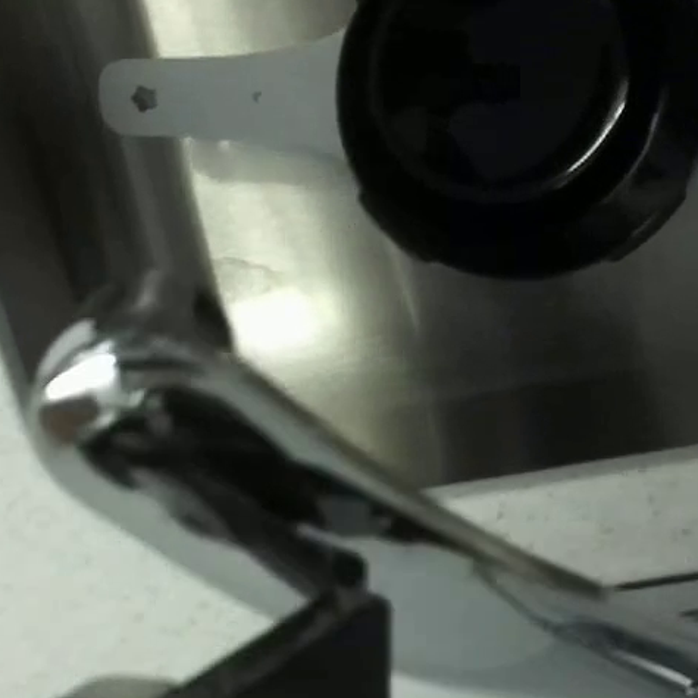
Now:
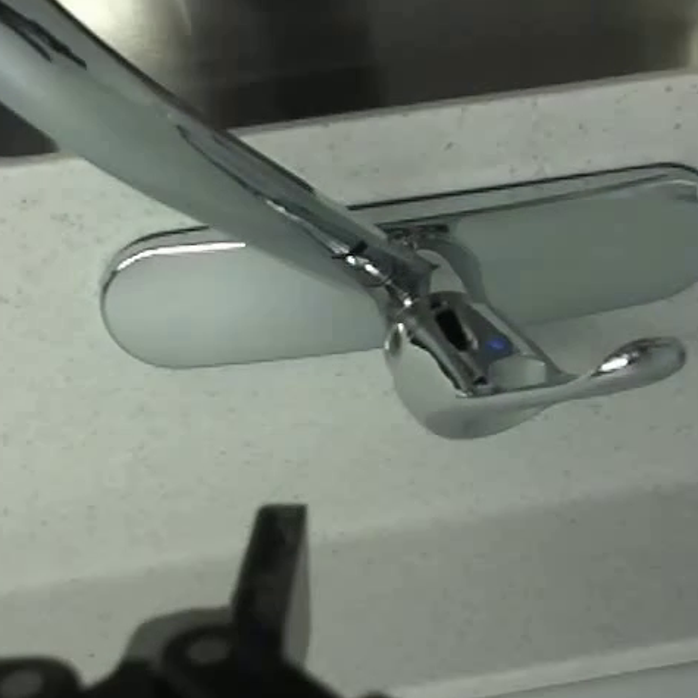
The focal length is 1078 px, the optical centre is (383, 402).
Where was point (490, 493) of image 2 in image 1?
out of view
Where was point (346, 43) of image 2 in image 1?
[622, 333]
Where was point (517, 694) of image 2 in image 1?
out of view
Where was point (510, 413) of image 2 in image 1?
out of view
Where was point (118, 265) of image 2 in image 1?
hidden
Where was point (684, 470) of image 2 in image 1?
out of view
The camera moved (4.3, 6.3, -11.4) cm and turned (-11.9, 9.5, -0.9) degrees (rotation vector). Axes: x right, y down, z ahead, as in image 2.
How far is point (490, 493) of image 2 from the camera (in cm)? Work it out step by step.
Same point in image 1: out of view, so can't triangulate
Depth by eye ≈ 52.3 cm
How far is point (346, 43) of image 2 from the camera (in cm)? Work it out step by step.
Same point in image 1: (622, 333)
Lens distortion: small
Without the rotation = (622, 333) rotated by (11.9, -9.5, 0.9) degrees = (447, 108)
Disparity in x = 447 - 346 = 101 px
Pixels from centre = 447 - 383 = 64 px
Depth = (focal length * move right - pixels from centre * move ahead) / disparity = (1078 * 4.3 - 64 * (-11.4)) / 101 = (4635.4 - (-729.6)) / 101 = 5365 / 101 = 53.1 cm
